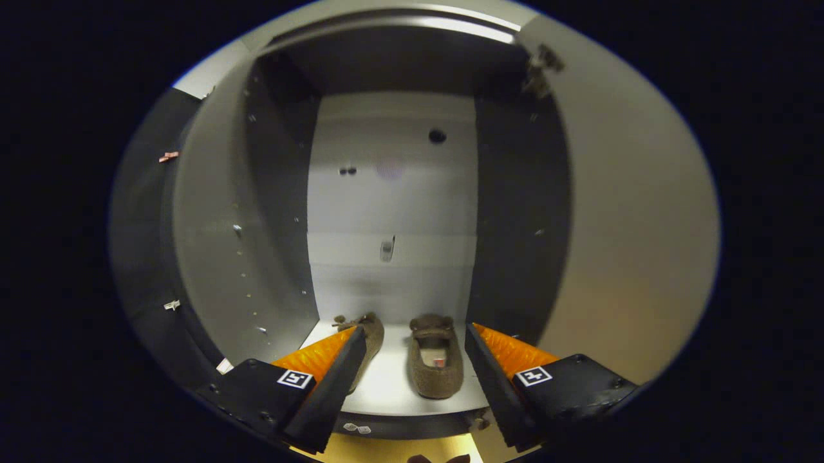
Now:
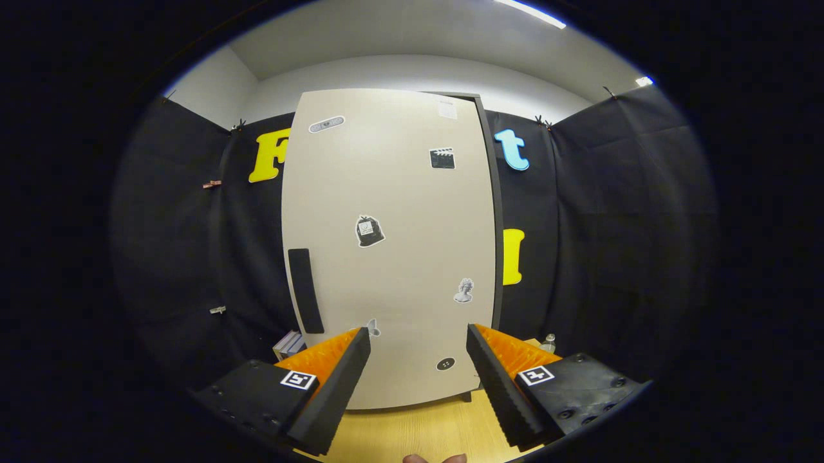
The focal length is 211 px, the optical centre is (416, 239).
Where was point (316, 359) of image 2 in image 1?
on the gripper
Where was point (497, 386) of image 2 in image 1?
on the gripper
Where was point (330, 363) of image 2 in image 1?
on the gripper
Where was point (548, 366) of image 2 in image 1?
on the gripper
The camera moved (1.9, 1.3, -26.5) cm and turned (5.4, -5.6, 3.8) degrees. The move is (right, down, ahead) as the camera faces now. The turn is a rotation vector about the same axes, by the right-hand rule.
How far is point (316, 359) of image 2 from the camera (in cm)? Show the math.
Same point in image 1: it moves with the camera, so can't triangulate
Estimated depth ≈ 8.6 cm
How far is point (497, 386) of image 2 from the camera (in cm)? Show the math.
Same point in image 1: it moves with the camera, so can't triangulate
Estimated depth ≈ 6.8 cm
